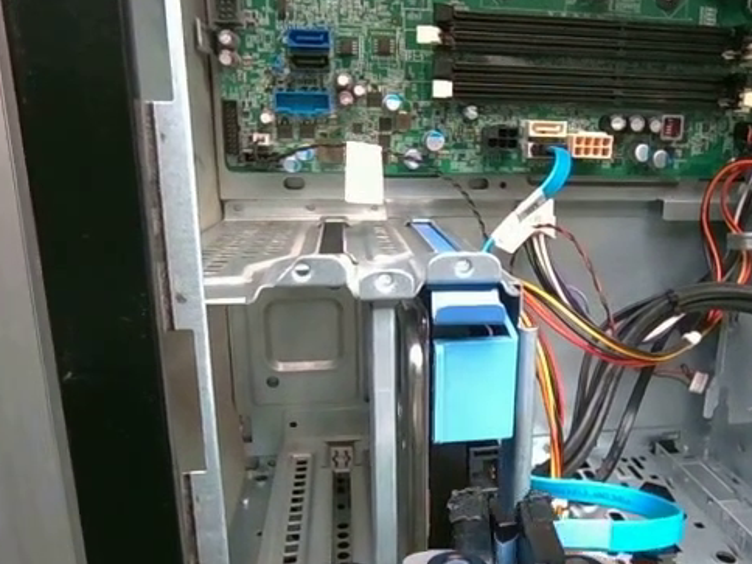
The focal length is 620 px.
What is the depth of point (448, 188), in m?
0.285
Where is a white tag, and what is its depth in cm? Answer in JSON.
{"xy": [364, 157], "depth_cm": 22.1}
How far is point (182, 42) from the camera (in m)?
0.113
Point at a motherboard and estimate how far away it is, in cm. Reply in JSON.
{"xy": [471, 45], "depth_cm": 25.7}
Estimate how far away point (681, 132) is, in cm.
28.3
